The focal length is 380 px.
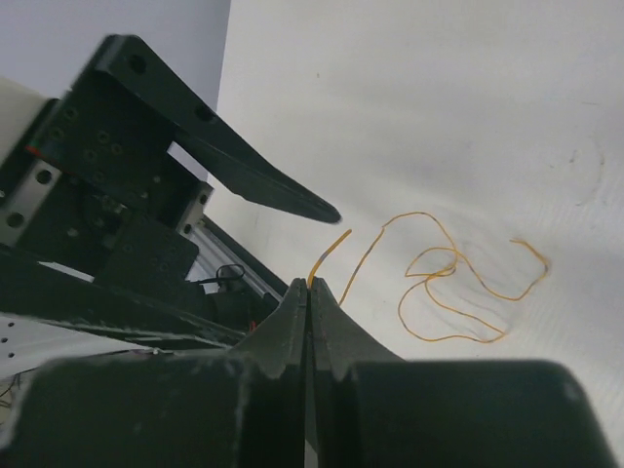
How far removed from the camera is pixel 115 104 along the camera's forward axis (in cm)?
16.6

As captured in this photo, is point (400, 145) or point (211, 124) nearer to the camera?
point (211, 124)

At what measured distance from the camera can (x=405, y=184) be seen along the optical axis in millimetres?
356

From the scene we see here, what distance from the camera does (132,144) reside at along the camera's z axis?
6.92 inches

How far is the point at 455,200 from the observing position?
0.315 meters

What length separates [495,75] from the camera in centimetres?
28.6

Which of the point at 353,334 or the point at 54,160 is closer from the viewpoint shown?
the point at 353,334

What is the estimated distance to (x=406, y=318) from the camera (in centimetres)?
35.8

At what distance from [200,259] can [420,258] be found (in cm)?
52.9

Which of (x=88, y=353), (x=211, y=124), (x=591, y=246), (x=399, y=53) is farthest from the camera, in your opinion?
(x=88, y=353)

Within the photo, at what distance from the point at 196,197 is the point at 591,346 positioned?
26.2 centimetres

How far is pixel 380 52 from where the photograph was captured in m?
0.377

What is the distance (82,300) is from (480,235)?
27.0 centimetres

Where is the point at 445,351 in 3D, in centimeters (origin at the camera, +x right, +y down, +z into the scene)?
(11.3, 9.6, 32.5)

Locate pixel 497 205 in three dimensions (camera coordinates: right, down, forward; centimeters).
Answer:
(14.0, -2.6, 28.7)

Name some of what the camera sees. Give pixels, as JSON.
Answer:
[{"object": "orange wire", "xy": [421, 214]}]

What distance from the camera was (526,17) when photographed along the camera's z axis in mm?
269

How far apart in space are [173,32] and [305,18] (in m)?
0.317
